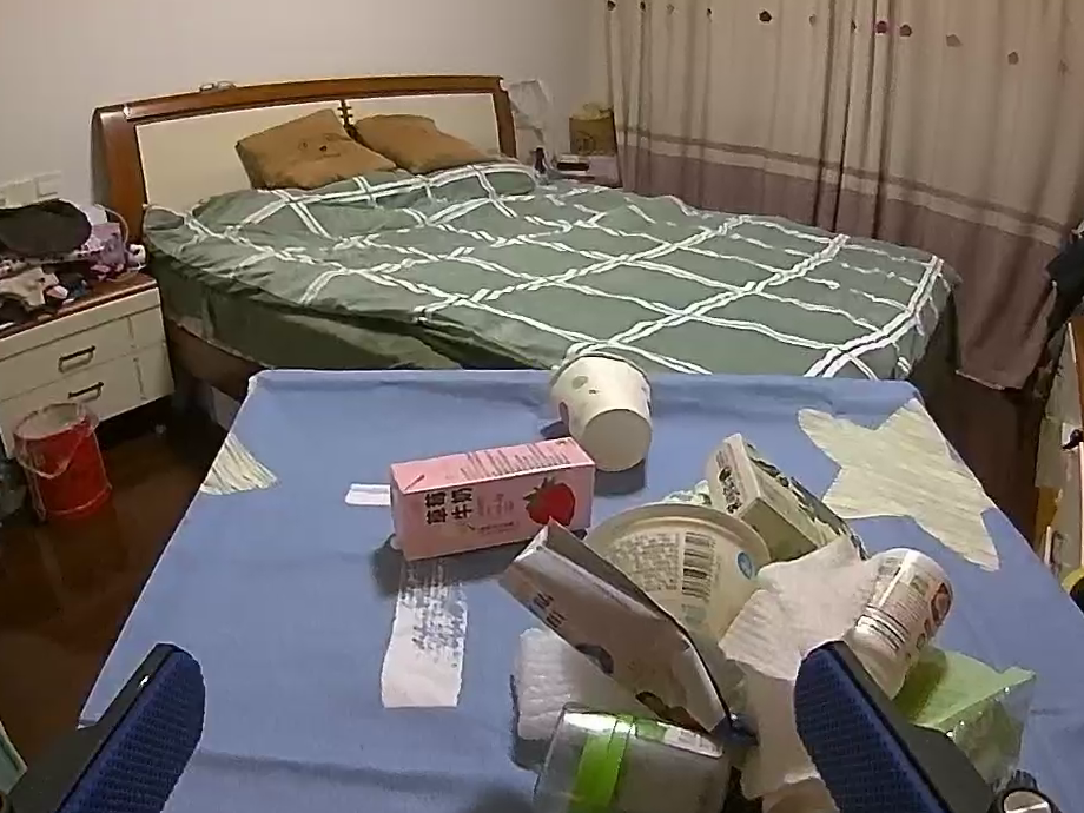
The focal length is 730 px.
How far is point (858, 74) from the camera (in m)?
2.60
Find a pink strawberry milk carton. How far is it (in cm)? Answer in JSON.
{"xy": [491, 497], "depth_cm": 44.3}
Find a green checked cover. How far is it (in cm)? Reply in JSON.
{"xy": [555, 268], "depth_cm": 173.6}
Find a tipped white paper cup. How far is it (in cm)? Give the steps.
Location: (603, 411)
Endpoints: (560, 414), (650, 414)
Apparent size = 650 − 560 = 90 px
Actual size ≈ 6.9 cm
Depth = focal length × actual size ÷ apparent size = 730 × 6.9 ÷ 90 = 56.0 cm
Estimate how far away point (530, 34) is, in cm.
319.0
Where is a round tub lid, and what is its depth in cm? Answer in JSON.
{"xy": [676, 559], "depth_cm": 30.4}
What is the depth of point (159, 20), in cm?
197.7
